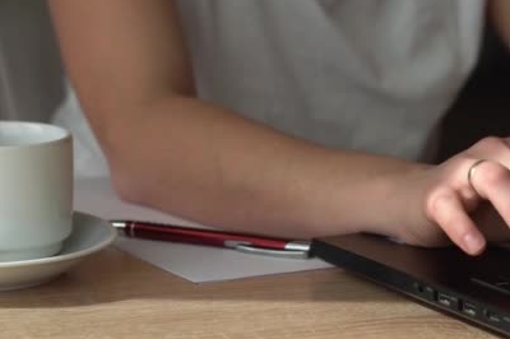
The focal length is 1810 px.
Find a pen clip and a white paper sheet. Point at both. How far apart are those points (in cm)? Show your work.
Pen clip: at (273, 251), depth ≈ 113.8 cm
White paper sheet: at (174, 252), depth ≈ 113.9 cm
Gap in the image plane ≈ 6.3 cm
Depth gap = 113.9 - 113.8 = 0.1 cm
Total distance = √(gap in the image plane² + depth gap²) = √(6.3² + 0.1²) = 6.3 cm
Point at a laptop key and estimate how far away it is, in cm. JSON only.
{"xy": [502, 286], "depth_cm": 100.7}
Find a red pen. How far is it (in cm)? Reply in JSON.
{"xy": [214, 238], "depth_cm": 115.6}
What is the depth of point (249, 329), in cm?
98.2
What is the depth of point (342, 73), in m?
1.631
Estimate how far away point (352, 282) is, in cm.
108.3
